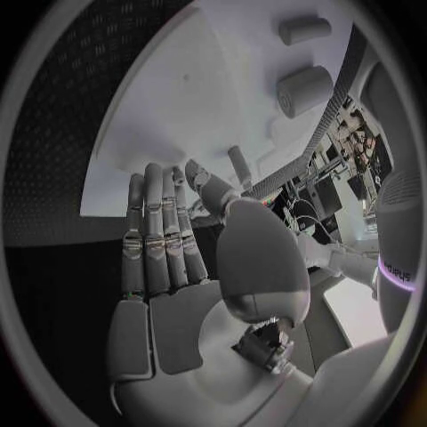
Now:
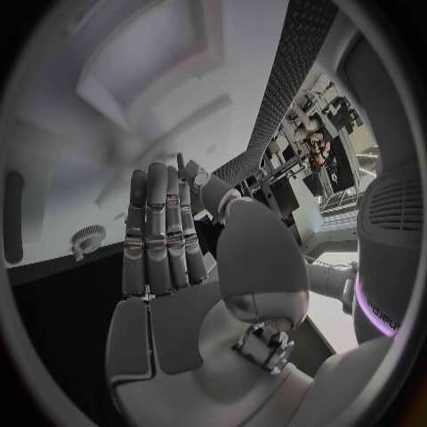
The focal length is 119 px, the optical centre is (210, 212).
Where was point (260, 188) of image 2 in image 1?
[305, 187]
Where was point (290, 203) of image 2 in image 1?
[333, 203]
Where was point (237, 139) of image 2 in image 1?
[298, 149]
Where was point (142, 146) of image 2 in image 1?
[266, 152]
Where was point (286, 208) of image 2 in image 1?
[330, 208]
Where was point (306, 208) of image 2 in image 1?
[349, 210]
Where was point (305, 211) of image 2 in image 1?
[348, 213]
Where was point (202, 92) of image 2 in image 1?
[293, 133]
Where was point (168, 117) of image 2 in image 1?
[280, 142]
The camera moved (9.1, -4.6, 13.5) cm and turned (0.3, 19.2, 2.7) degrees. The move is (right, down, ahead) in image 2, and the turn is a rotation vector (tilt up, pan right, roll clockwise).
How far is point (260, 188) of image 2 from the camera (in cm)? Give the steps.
Same point in image 1: (305, 187)
Lens distortion: too large to triangulate
Depth ≈ 114.1 cm
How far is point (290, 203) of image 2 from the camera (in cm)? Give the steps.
Same point in image 1: (333, 203)
Lens distortion: too large to triangulate
Depth ≈ 110.1 cm
